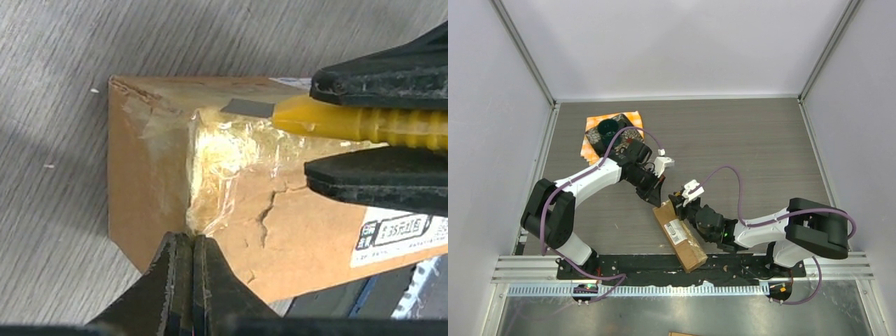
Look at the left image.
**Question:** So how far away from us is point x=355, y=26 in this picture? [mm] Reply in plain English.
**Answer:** The distance between the lens and point x=355, y=26 is 255 millimeters.

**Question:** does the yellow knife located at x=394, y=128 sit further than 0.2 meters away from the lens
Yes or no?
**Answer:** no

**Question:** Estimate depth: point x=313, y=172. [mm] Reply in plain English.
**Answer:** The estimated depth of point x=313, y=172 from the camera is 105 millimeters.

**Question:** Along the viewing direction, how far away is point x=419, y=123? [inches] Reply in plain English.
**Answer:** Point x=419, y=123 appears at a camera distance of 3.8 inches.

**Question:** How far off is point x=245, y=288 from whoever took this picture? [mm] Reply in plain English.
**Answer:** The camera is separated from point x=245, y=288 by 96 millimeters.

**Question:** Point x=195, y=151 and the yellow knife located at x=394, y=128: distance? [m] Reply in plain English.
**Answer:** Point x=195, y=151 and the yellow knife located at x=394, y=128 are 0.055 meters apart.

